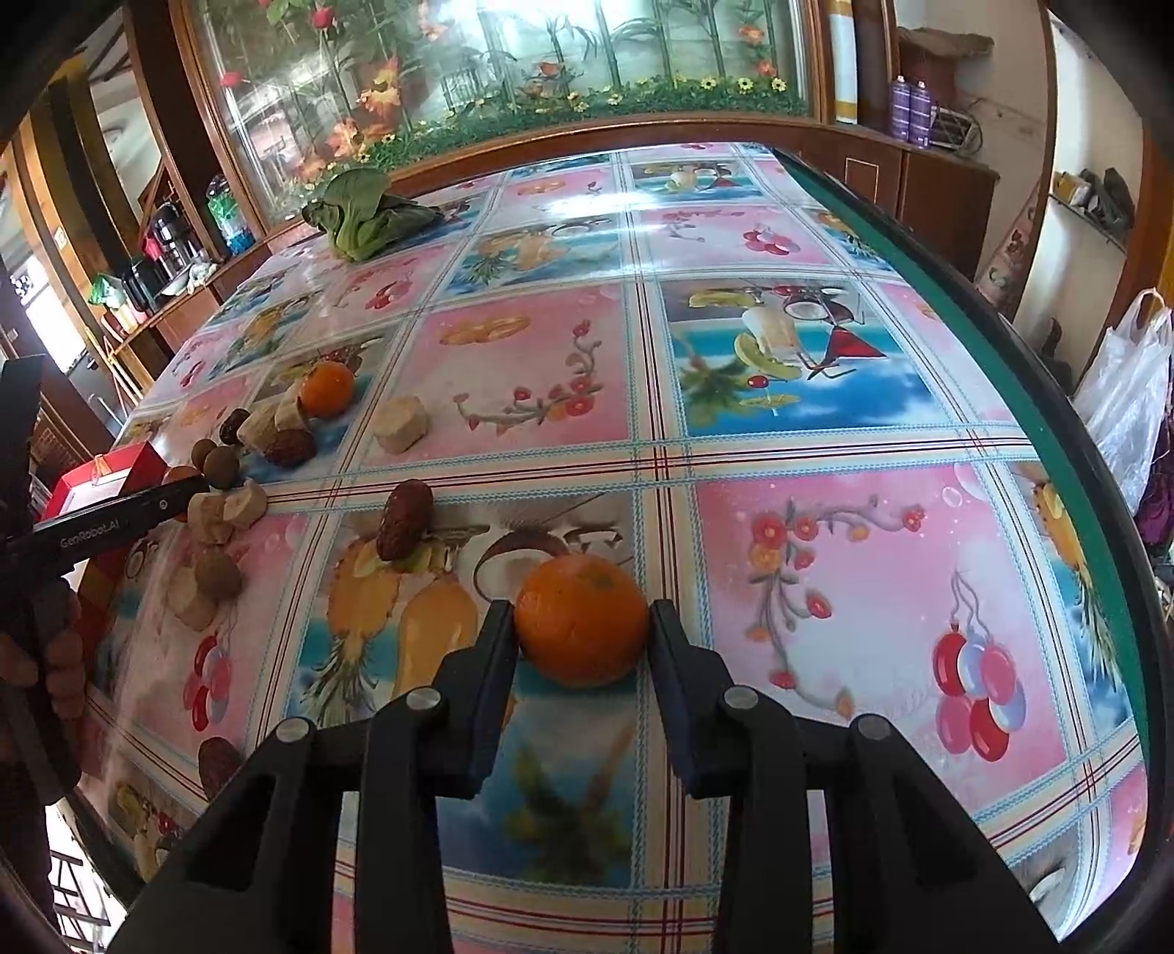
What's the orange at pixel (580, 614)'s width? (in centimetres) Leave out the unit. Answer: 3.3
